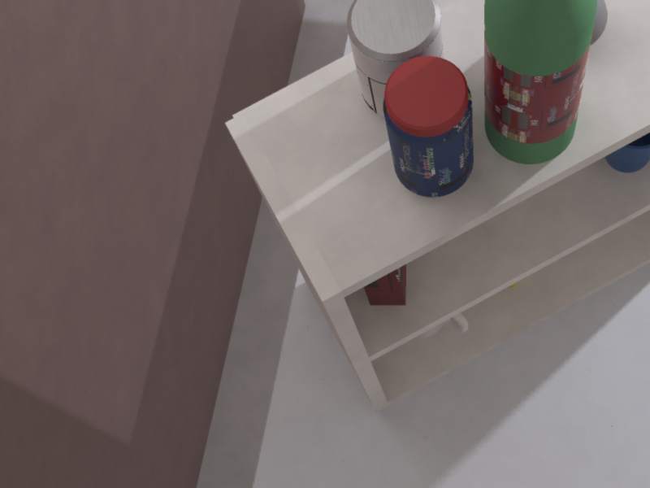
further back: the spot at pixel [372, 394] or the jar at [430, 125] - the spot at pixel [372, 394]
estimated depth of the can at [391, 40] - 3 ft
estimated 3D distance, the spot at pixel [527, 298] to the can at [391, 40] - 2 ft
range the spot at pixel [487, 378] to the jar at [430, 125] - 2 ft
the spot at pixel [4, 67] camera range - 4 ft
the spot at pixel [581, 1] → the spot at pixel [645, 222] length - 2 ft
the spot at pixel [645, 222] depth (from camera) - 4 ft
